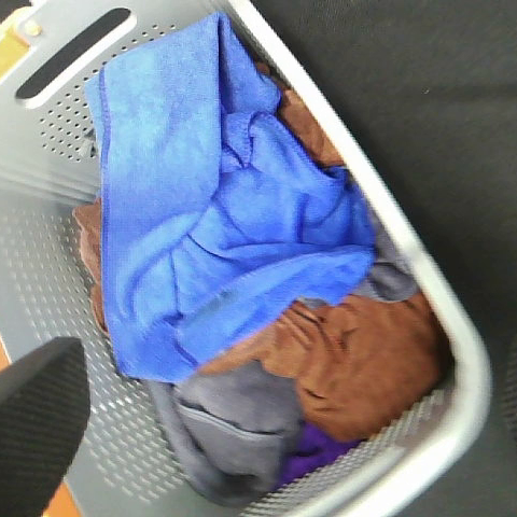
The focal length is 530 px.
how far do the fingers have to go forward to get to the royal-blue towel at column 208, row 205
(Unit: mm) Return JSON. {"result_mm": 299}
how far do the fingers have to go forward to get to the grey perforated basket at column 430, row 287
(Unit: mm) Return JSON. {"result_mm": 136}
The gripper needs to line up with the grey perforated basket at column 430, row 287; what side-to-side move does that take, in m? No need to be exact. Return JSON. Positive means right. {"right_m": 0.07}
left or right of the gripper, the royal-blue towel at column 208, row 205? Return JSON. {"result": "left"}
